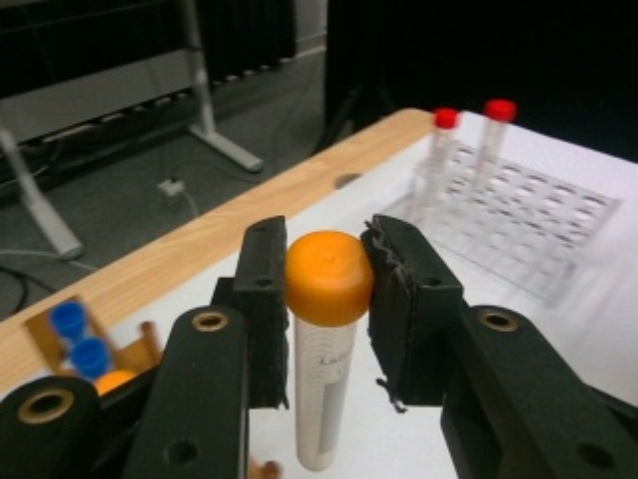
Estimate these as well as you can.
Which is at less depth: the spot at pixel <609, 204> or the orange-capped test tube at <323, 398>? the orange-capped test tube at <323, 398>
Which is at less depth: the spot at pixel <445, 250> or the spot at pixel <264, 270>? the spot at pixel <264, 270>
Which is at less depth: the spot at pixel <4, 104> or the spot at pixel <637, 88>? the spot at pixel <637, 88>
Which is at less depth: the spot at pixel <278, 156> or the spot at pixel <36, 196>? the spot at pixel <36, 196>
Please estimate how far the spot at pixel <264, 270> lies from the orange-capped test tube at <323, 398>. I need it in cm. approx. 5.5 cm
